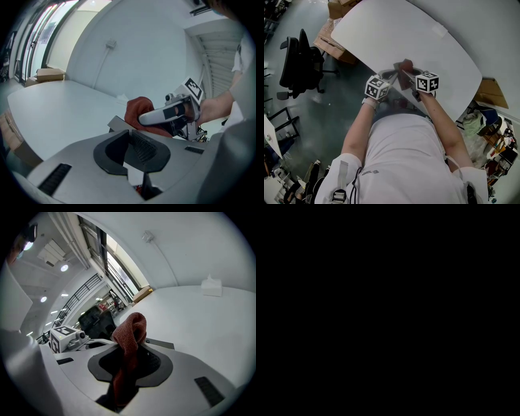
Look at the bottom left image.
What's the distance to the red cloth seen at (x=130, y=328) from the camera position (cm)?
7.8

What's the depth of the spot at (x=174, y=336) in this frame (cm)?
17.6

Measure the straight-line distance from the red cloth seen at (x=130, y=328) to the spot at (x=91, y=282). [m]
5.394

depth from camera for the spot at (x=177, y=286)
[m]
0.411

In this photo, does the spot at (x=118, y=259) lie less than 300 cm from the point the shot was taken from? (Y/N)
Y

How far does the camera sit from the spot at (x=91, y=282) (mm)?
3908

